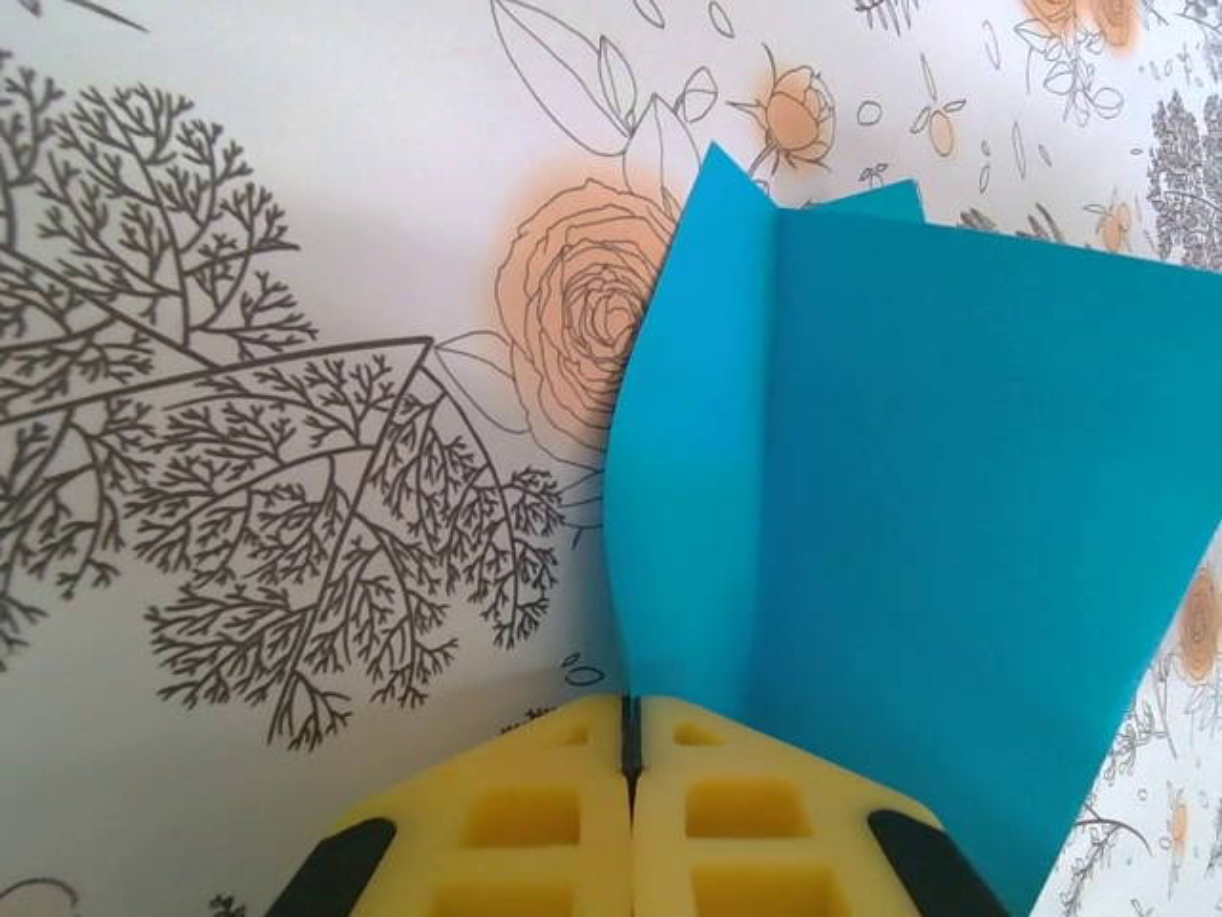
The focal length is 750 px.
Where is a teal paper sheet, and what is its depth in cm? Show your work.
Pixel: (913, 495)
Edges: (618, 410), (1169, 614)
Size in pixels = √((1169 − 618)² + (614 − 410)²) = 588 px
True size ≈ 6.9 cm
Distance = focal length × true size / size in pixels = 750 × 6.9 / 588 = 8.8 cm
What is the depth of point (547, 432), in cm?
10.0
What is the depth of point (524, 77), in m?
0.10
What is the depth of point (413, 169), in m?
0.09
